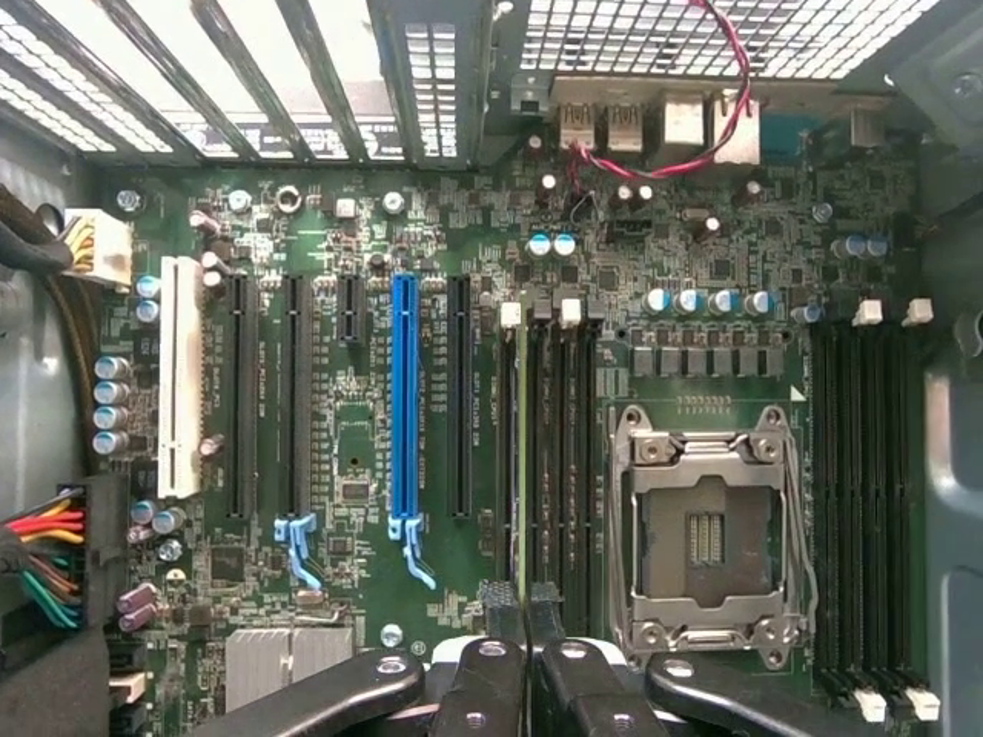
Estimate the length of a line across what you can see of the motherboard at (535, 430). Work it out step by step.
True size ≈ 31.9 cm
Opposite edges: (105, 455), (920, 408)
Size in the image = √((920 - 105)² + (455 - 408)²) = 816 px
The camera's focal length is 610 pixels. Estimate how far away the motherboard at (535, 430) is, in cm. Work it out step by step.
Distance = focal length · true size / size in the image = 610 · 31.9 / 816 = 23.8 cm
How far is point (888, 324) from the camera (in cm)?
22.9
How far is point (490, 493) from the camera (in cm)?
23.2
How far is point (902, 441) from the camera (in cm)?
23.8
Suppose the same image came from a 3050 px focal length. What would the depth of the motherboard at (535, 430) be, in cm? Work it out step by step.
Distance = focal length · true size / size in the image = 3050 · 31.9 / 816 = 119.2 cm
